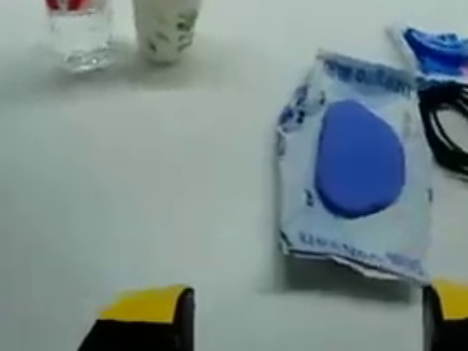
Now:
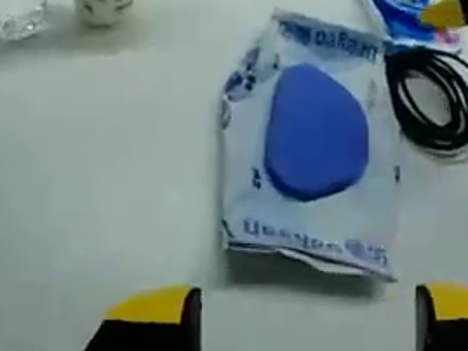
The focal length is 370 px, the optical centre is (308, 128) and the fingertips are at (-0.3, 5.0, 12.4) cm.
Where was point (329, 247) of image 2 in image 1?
[372, 257]
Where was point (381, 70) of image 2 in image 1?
[415, 104]
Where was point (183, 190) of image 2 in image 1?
[244, 209]
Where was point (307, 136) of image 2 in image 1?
[351, 163]
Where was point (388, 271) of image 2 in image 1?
[424, 278]
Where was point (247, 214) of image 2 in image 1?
[303, 228]
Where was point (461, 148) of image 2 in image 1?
out of view
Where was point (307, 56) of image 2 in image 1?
[349, 92]
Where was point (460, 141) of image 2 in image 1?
out of view
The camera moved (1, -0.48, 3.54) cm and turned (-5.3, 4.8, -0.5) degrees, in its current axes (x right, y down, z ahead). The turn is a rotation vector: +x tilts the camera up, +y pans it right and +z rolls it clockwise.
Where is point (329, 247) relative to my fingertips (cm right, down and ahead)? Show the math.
Match in image 1: (372, 257)
Lens distortion: too large to triangulate
Depth by eye: about 20.1 cm
Right of the camera: about 1.2 cm
Down from the camera: about 6.7 cm
From the fingertips = (right, down, depth) - fingertips = (1.2, 6.7, 20.1) - (-0.3, 5.0, 12.4) = (1.5, 1.7, 7.7) cm
Between the fingers? no
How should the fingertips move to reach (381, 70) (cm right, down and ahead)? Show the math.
Match in image 1: (415, 104)
Lens distortion: small
With the camera's turn undone = (415, 104) rotated by (5.3, -4.8, 0.5) degrees = (383, 71)
Disparity in x = 383 - 381 = 2 px, too small to triangulate
Depth by eye: about 31.3 cm
Right of the camera: about 6.4 cm
Down from the camera: about -5.0 cm
From the fingertips = (right, down, depth) - fingertips = (6.4, -5.0, 31.3) - (-0.3, 5.0, 12.4) = (6.7, -10.0, 18.9) cm
Between the fingers? no
